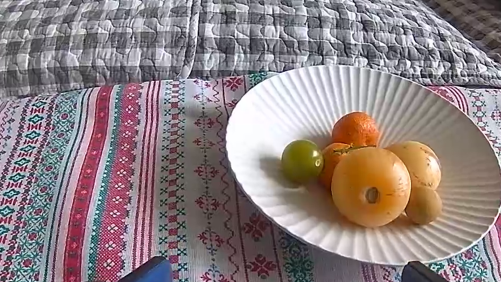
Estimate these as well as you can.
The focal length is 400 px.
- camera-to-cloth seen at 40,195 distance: 26.4 centimetres
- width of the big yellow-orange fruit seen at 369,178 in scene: 5.0 centimetres
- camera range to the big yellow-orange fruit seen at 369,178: 24.0 centimetres
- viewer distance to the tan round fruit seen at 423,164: 26.9 centimetres
